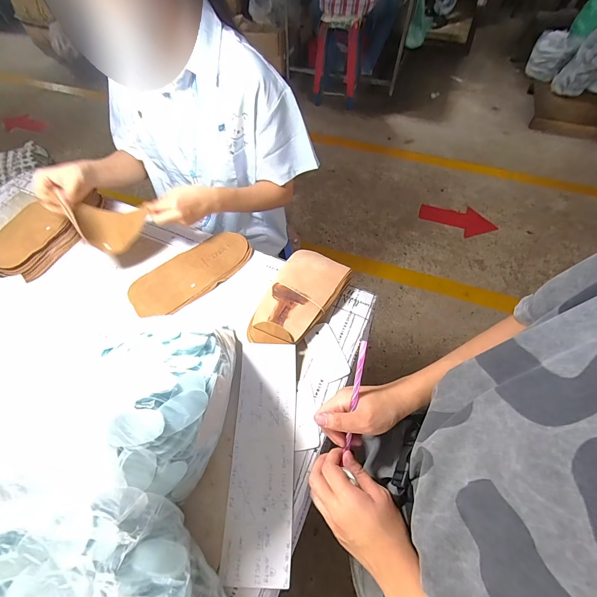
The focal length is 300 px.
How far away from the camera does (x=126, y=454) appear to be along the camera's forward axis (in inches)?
11.71

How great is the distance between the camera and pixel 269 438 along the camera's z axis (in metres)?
0.471

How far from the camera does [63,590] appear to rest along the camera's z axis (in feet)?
0.880

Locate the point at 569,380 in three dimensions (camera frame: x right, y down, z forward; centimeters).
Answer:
(20.7, 6.2, 23.0)

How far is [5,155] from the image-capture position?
1389 mm

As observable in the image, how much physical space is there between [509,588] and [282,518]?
28.0 centimetres

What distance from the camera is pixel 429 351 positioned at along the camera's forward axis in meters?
1.519

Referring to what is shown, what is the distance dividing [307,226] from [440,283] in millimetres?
876

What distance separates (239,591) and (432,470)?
297 mm

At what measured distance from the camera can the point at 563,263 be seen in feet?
5.817

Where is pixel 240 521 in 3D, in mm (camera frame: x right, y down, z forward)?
(-81, 310, 419)

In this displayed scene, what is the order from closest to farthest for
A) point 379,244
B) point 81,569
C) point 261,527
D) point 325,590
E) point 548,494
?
1. point 548,494
2. point 81,569
3. point 261,527
4. point 325,590
5. point 379,244

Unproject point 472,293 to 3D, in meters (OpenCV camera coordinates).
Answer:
(0.952, -0.028, 1.657)

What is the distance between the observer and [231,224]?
85.5 cm

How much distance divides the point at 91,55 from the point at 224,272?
0.488 meters

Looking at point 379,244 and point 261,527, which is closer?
point 261,527

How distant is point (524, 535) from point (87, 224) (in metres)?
0.772

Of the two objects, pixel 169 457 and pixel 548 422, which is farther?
pixel 169 457

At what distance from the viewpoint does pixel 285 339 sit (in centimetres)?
52.7

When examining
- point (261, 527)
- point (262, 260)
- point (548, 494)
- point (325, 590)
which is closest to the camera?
point (548, 494)

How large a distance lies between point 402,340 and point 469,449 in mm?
1281

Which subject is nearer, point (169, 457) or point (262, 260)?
point (169, 457)

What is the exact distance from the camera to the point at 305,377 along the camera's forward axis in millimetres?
520
